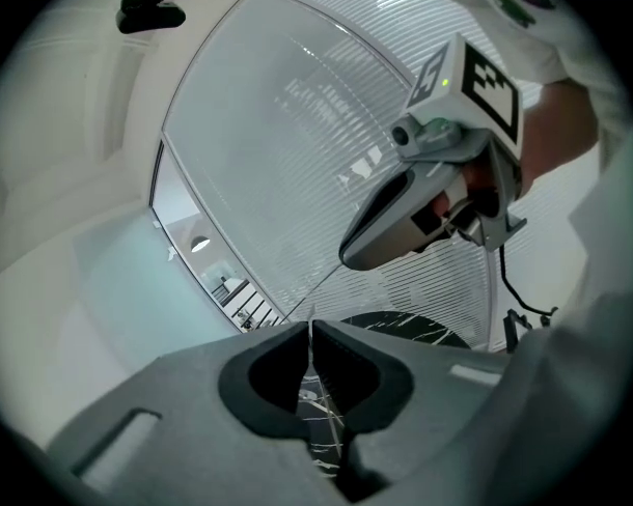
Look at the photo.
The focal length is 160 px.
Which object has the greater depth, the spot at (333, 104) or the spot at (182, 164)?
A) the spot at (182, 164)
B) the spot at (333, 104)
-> A
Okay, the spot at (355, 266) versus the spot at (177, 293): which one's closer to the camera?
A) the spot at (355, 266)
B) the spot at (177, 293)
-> A
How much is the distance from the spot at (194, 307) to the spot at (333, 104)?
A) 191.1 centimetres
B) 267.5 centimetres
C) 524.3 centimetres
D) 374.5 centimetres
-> A
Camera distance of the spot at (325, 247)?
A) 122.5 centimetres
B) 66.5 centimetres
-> B
